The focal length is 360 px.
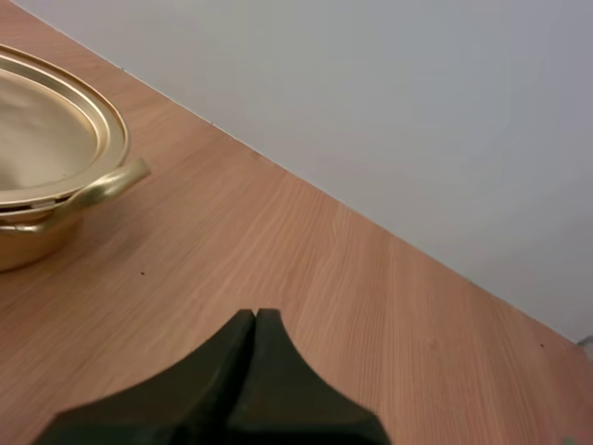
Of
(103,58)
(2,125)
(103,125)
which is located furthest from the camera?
(103,58)

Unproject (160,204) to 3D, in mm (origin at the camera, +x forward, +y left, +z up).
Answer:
(322, 124, 20)

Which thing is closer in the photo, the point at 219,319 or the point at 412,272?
the point at 219,319

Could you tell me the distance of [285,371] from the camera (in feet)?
0.246

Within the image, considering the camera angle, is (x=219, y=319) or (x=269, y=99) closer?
(x=219, y=319)

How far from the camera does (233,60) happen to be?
1.412 feet

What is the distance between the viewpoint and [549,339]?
49.0 cm

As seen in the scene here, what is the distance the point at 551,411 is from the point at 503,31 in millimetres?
395

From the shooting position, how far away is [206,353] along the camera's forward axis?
0.270 feet

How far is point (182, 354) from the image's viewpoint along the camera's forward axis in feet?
0.755

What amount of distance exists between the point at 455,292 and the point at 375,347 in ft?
0.648

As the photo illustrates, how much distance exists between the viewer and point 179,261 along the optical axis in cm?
28.4

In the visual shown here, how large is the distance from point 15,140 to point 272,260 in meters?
0.210

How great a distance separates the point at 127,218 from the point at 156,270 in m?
0.057

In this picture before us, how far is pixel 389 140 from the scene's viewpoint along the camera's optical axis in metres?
0.433

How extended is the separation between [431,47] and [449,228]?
22.3 centimetres

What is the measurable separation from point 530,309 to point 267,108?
0.456 metres

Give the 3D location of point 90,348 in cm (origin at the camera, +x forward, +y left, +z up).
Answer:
(20.6, 12.1, -7.1)

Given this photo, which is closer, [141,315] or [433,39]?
[141,315]

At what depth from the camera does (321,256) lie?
38.1cm

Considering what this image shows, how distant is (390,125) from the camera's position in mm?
424

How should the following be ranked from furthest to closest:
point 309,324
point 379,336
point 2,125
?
point 379,336 > point 309,324 > point 2,125

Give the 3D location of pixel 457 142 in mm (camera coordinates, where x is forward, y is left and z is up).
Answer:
(414, -184, 97)
